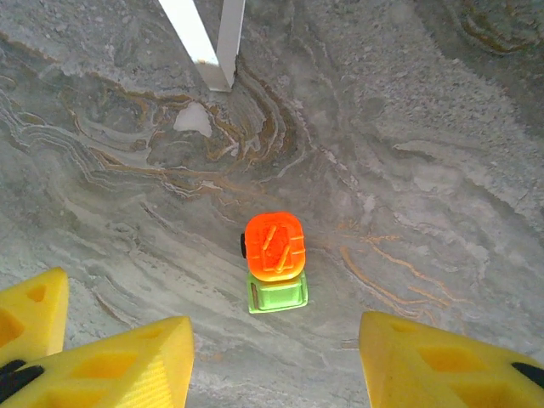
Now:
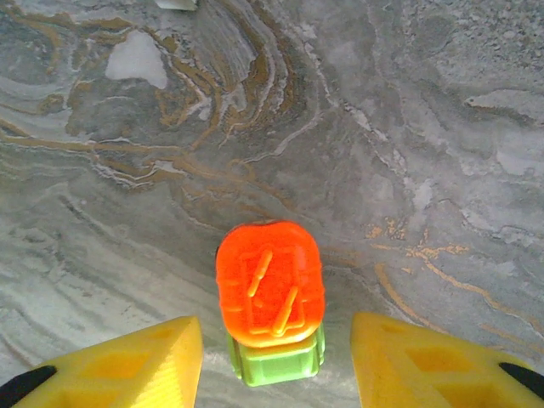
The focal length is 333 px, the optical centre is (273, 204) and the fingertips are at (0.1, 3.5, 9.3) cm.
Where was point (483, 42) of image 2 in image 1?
[402, 112]
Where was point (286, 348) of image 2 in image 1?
[283, 283]
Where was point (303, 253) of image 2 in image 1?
[294, 228]
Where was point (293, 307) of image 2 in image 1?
[287, 256]
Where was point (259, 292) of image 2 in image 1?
[269, 247]
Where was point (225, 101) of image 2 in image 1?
[247, 145]
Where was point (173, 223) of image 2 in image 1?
[212, 220]
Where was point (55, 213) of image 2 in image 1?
[136, 213]
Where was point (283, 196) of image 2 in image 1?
[282, 203]
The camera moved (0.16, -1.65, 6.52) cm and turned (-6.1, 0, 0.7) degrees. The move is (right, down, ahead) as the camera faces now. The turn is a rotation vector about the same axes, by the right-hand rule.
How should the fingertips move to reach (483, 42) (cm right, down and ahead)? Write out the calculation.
In image 1: (402, 112)
Lens distortion: small
With the camera's turn undone = (402, 112) rotated by (6.1, 0, -0.7) degrees = (405, 71)
Shift in x = 405 - 483 = -78 px
Pixels from centre = 405 - 273 = 132 px
Depth = (focal length * move right - pixels from centre * move ahead) / shift = (333 * 0.16 - 132 * 6.52) / (-78) = (53.28 - 860.64) / (-78) = -807.36 / (-78) = 10.4 cm
Right of the camera = (x - centre x) * depth / focal length = (483 - 273) * 10.4 / 333 = 6.6 cm
Down from the camera = (y - centre y) * depth / focal length = (42 - 204) * 10.4 / 333 = -5.1 cm
From the fingertips = (right, down, depth) - fingertips = (6.6, -5.1, 10.4) - (0.1, 3.5, 9.3) = (6.5, -8.6, 1.1) cm
Between the fingers? no
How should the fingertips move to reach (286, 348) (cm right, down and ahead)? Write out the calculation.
In image 1: (283, 283)
Lens distortion: small
With the camera's turn undone = (283, 283) rotated by (6.1, 0, -0.7) degrees = (284, 246)
Shift in y = 246 - 348 = -102 px
Pixels from centre = 246 - 204 = 42 px
Depth = (focal length * move down - pixels from centre * move ahead) / shift = (333 * (-1.65) - 42 * 6.52) / (-102) = (-549.45 - 273.84) / (-102) = -823.29 / (-102) = 8.1 cm
Right of the camera = (x - centre x) * depth / focal length = (286 - 273) * 8.1 / 333 = 0.3 cm
Down from the camera = (y - centre y) * depth / focal length = (348 - 204) * 8.1 / 333 = 3.5 cm
From the fingertips = (right, down, depth) - fingertips = (0.3, 3.5, 8.1) - (0.1, 3.5, 9.3) = (0.2, 0.0, -1.2) cm
Between the fingers? yes
